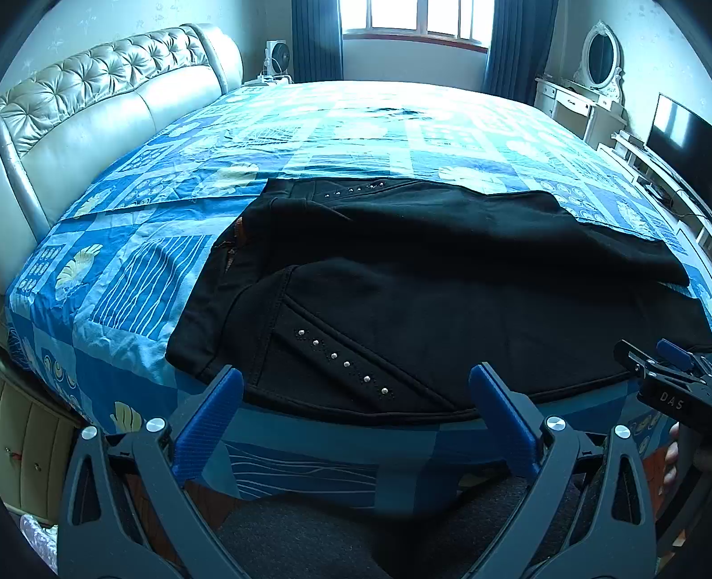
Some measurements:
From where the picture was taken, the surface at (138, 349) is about 20.9 cm away.
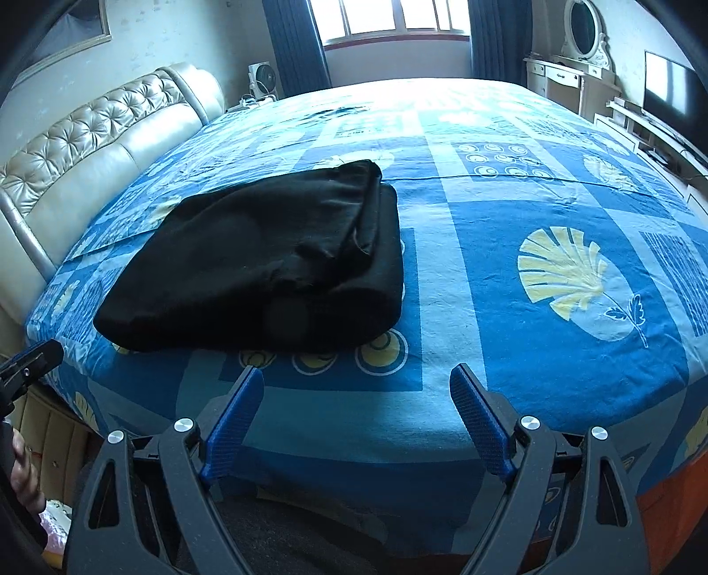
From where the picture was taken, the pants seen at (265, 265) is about 17.1 cm away.
